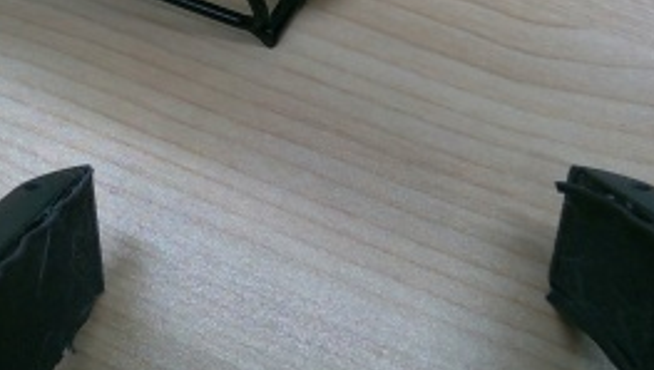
the spot at pixel (329, 257) depth = 10 cm
the spot at pixel (346, 209) depth = 11 cm
the spot at pixel (331, 348) depth = 10 cm
the spot at pixel (518, 331) depth = 10 cm
